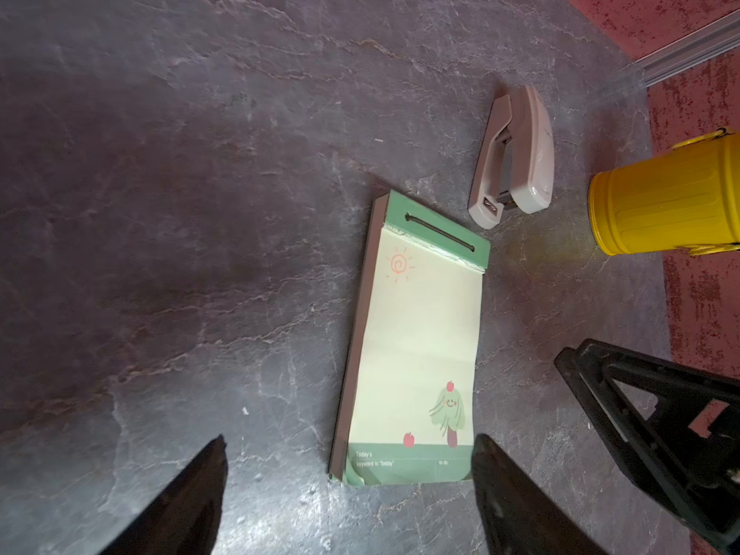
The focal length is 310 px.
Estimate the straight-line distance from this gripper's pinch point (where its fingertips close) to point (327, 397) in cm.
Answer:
7.2

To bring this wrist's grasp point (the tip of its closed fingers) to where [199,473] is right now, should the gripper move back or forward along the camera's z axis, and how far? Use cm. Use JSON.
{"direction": "back", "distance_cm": 2.0}

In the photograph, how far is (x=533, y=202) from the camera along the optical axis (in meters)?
0.216

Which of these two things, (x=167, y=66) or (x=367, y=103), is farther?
(x=367, y=103)

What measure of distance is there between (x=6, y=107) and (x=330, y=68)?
0.142m

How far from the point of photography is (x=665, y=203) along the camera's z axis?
313mm

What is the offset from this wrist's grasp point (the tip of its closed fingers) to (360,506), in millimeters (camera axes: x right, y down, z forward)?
(1, 68, 77)

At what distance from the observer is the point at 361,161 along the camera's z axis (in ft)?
0.616

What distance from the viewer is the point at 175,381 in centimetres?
12.4

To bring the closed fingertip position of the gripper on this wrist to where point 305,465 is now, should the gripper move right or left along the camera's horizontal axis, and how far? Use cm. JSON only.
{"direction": "left", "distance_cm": 2.6}

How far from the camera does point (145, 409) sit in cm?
11.7

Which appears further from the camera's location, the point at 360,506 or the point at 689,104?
the point at 689,104

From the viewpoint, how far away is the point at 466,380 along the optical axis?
0.209m

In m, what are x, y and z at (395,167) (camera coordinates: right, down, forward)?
(0.016, -0.067, 0.203)

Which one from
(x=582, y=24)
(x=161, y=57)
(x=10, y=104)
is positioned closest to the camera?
(x=10, y=104)

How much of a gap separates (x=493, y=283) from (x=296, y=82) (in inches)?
7.59

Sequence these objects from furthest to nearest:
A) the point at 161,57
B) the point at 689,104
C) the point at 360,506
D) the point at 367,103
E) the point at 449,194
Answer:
the point at 689,104 > the point at 449,194 > the point at 367,103 > the point at 360,506 > the point at 161,57

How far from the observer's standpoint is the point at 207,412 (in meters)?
0.130

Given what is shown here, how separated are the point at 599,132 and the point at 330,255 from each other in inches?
15.87

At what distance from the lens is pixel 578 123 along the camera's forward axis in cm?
36.4

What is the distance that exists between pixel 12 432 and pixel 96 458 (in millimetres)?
26

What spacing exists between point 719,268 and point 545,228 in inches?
15.72

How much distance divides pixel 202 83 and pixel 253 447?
0.158 m

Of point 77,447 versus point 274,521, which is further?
point 274,521

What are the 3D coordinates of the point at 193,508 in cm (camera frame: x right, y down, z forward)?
(-4.3, 5.2, 7.3)

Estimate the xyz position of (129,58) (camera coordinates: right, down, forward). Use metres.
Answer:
(-0.099, -0.085, 0.121)

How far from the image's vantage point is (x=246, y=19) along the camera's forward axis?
0.151 metres
